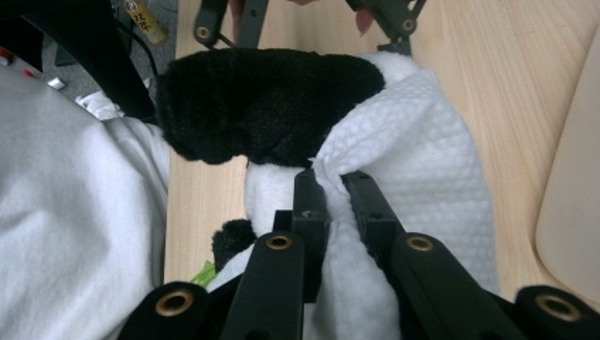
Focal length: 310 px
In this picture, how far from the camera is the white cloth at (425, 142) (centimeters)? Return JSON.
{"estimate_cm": 11.8}
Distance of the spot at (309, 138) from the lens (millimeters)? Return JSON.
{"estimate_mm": 121}
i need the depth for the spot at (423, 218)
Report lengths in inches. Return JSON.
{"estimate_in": 4.8}
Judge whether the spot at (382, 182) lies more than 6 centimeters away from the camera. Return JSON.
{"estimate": true}
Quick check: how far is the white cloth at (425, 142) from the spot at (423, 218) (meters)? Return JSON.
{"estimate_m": 0.030}
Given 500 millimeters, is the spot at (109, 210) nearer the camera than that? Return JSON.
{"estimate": true}
